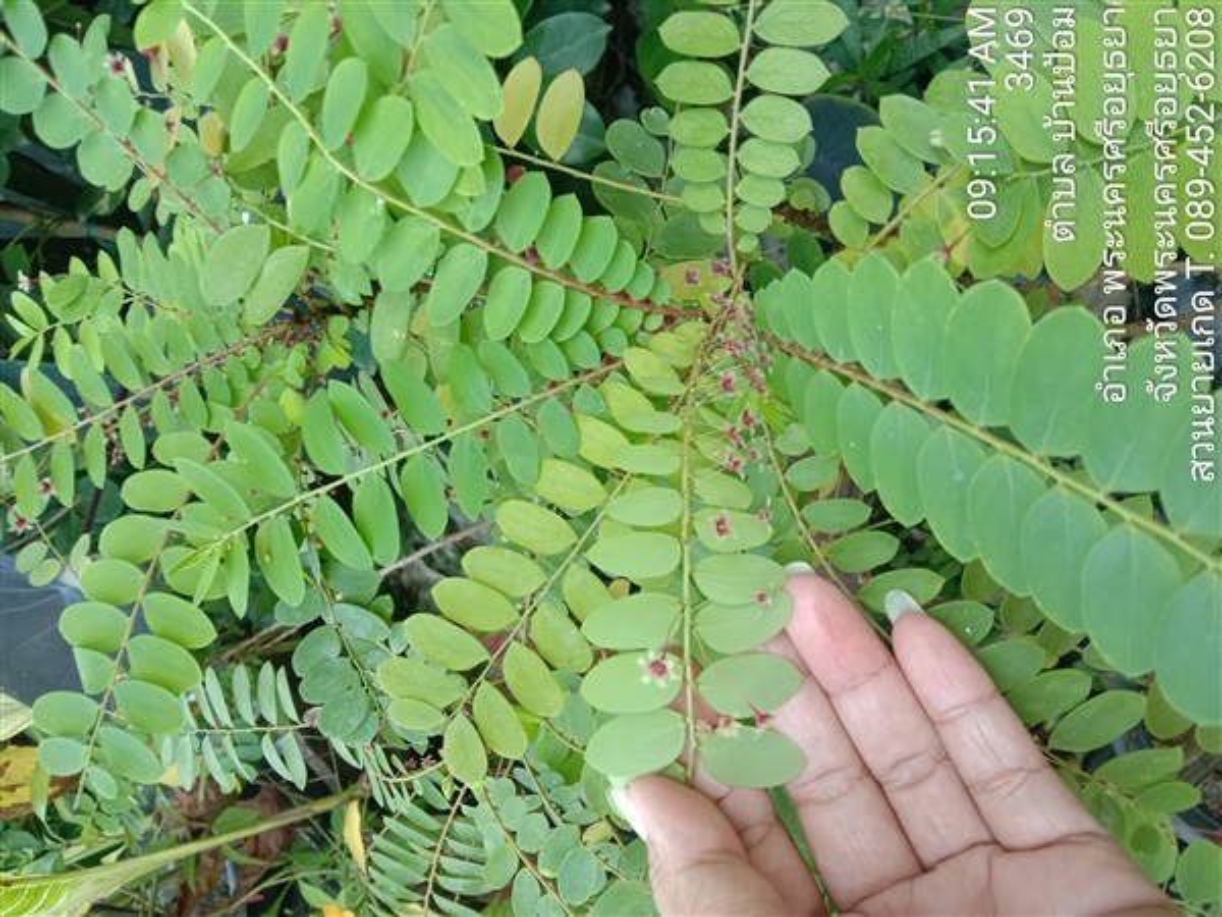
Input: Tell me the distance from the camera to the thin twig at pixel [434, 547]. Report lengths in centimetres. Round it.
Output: 44
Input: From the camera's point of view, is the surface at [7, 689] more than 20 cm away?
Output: Yes.
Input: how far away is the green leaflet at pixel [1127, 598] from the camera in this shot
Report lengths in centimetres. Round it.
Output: 29
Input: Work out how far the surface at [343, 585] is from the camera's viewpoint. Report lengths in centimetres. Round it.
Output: 41
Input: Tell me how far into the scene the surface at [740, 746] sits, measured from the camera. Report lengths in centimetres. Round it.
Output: 33
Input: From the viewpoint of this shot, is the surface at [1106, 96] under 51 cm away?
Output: Yes.
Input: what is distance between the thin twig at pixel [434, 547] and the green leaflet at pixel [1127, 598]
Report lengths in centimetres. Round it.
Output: 23
